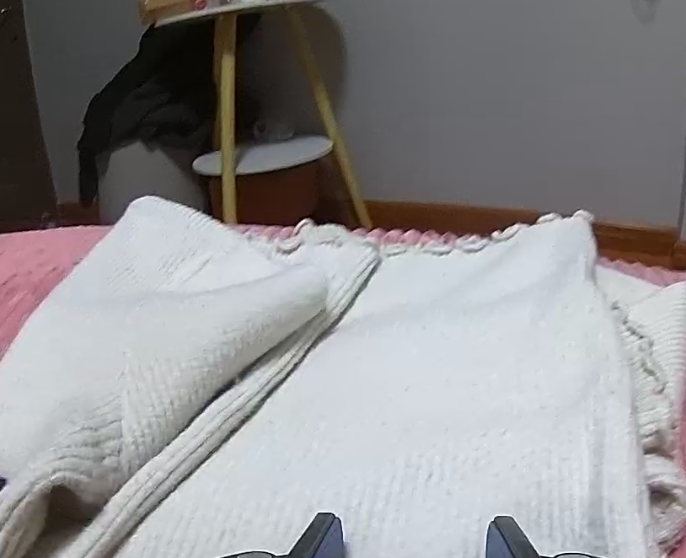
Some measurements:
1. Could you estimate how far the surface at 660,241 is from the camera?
152.6 cm
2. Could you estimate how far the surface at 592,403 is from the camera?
17.9 cm
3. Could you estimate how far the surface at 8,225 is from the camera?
256.5 cm
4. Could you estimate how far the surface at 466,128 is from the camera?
168.6 cm
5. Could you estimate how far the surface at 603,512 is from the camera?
13.6 cm
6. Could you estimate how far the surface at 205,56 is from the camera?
172.0 cm
